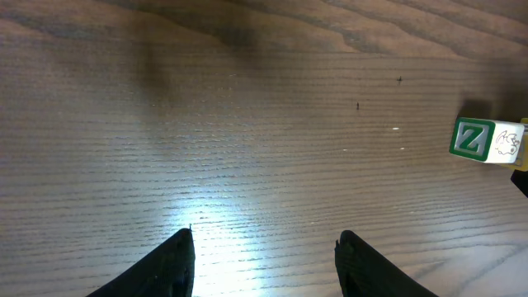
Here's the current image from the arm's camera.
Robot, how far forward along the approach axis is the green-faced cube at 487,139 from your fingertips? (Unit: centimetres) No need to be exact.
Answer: 10 cm
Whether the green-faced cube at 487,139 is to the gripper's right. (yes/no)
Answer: Yes
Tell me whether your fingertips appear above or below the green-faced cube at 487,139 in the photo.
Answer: Below
